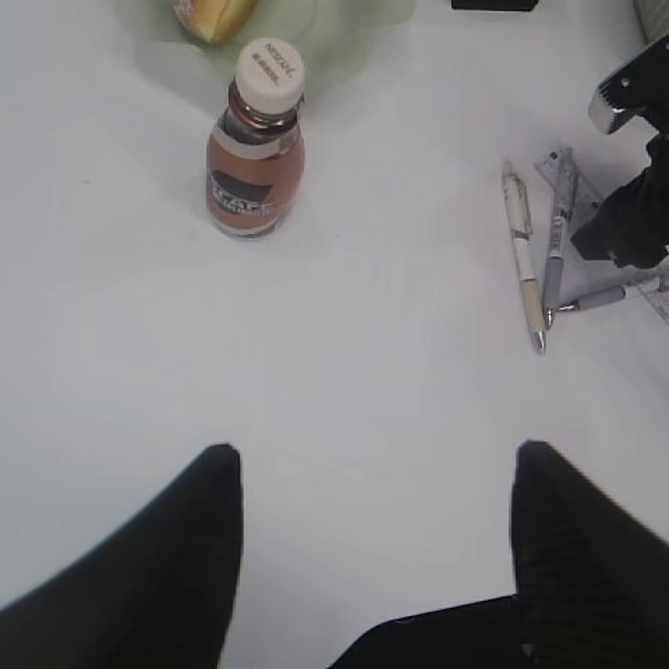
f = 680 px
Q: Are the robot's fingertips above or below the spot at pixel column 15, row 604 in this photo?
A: above
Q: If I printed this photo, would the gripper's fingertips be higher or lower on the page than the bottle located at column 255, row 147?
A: lower
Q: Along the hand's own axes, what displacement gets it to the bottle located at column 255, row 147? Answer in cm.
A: 6.2 cm to the left, then 2.4 cm up, then 26.4 cm forward
